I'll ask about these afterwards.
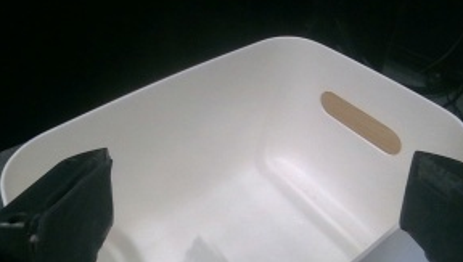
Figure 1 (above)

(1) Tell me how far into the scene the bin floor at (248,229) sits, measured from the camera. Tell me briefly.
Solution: Estimated at 337 millimeters.
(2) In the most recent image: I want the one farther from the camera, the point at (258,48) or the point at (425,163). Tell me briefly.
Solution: I'd go with the point at (258,48).
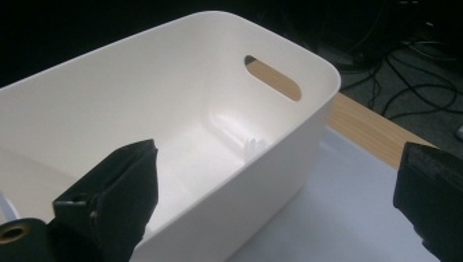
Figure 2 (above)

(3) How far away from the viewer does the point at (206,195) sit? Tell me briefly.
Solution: 161 millimeters or so.
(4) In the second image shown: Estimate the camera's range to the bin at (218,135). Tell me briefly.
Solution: Roughly 388 millimeters.
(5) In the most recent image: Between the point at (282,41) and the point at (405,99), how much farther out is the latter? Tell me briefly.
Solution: My estimate is 1117 millimeters.
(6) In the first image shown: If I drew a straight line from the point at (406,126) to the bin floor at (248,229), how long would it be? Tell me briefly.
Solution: Estimated: 168 millimeters.
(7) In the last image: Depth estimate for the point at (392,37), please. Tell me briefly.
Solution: The depth is 1571 millimeters.
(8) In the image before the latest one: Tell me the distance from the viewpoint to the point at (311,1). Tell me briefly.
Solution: Looks like 1460 millimeters.
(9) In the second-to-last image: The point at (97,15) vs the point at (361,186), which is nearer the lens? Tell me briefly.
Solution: the point at (361,186)
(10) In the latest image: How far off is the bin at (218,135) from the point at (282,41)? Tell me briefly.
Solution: Somewhere around 158 millimeters.
